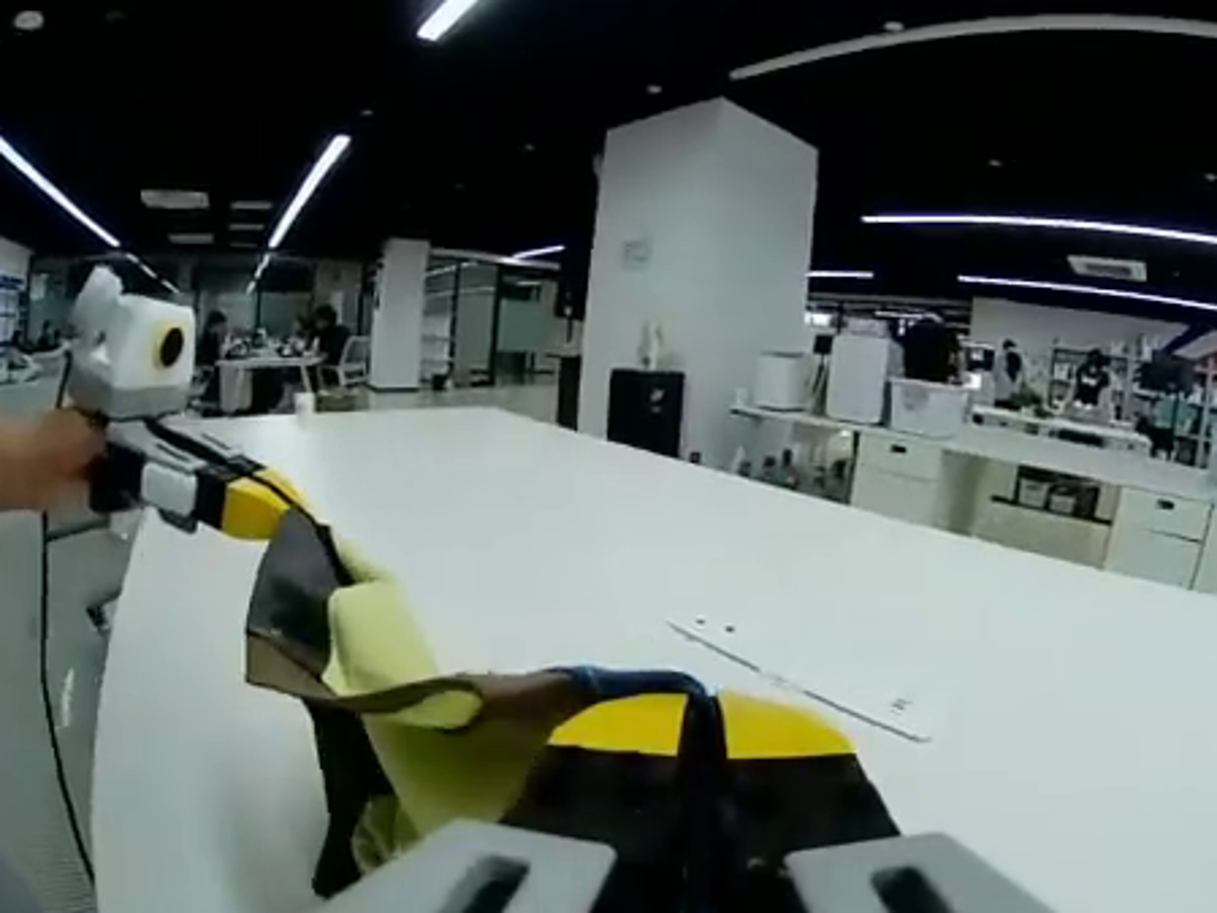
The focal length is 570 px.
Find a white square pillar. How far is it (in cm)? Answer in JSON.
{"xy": [700, 258], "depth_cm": 297.1}
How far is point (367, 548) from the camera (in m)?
0.66
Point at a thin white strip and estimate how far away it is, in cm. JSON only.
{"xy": [1128, 296], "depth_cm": 441.6}
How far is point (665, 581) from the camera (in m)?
0.68
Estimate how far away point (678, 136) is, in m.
3.06
